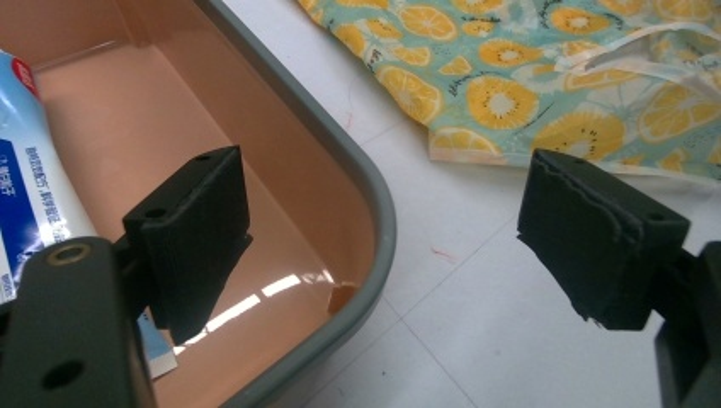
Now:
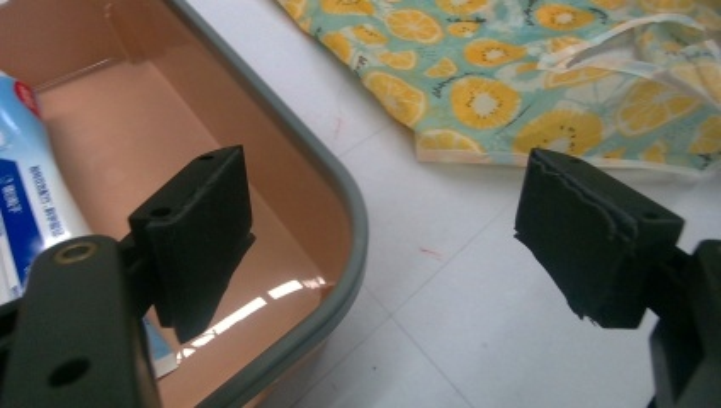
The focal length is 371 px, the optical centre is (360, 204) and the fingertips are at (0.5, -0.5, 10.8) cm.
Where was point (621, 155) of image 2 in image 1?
[639, 162]
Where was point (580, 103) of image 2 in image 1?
[604, 106]
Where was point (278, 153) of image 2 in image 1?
[293, 145]
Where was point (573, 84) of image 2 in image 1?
[596, 86]
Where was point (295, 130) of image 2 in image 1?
[317, 118]
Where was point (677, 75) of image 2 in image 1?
[707, 81]
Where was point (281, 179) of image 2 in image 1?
[293, 172]
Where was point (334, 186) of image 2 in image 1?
[357, 180]
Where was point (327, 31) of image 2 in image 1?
[340, 23]
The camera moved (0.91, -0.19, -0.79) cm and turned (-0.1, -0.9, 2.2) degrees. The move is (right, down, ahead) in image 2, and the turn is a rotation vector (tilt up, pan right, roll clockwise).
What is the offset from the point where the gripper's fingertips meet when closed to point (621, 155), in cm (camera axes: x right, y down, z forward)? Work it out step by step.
Match in image 1: (639, 162)
Lens distortion: small
Without the rotation = (639, 162) rotated by (0.1, 0.9, -2.2) degrees = (646, 150)
Disparity in x = 646 - 621 = 25 px
Pixels from centre = 646 - 360 = 286 px
Depth = (focal length * move right - pixels from centre * move ahead) / disparity = (371 * 0.91 - 286 * (-0.79)) / 25 = (337.61 - (-225.94)) / 25 = 563.55 / 25 = 22.5 cm
Right of the camera: about 16.0 cm
Down from the camera: about -3.0 cm
From the fingertips = (right, down, depth) - fingertips = (16.0, -3.0, 22.5) - (0.5, -0.5, 10.8) = (15.5, -2.5, 11.7) cm
If I closed now, would that point be between the fingertips? no
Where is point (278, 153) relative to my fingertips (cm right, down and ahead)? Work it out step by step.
Match in image 1: (293, 145)
Lens distortion: small
Without the rotation = (293, 145) rotated by (0.1, 0.9, -2.2) degrees = (297, 147)
Disparity in x = 297 - 278 = 19 px
Pixels from centre = 297 - 360 = -63 px
Depth = (focal length * move right - pixels from centre * move ahead) / disparity = (371 * 0.91 - (-63) * (-0.79)) / 19 = (337.61 - 49.77) / 19 = 287.84 / 19 = 15.1 cm
Right of the camera = (x - centre x) * depth / focal length = (278 - 360) * 15.1 / 371 = -3.3 cm
Down from the camera = (y - centre y) * depth / focal length = (153 - 204) * 15.1 / 371 = -2.1 cm
From the fingertips = (right, down, depth) - fingertips = (-3.3, -2.1, 15.1) - (0.5, -0.5, 10.8) = (-3.8, -1.6, 4.3) cm
If I closed now, would that point be between the fingertips? no
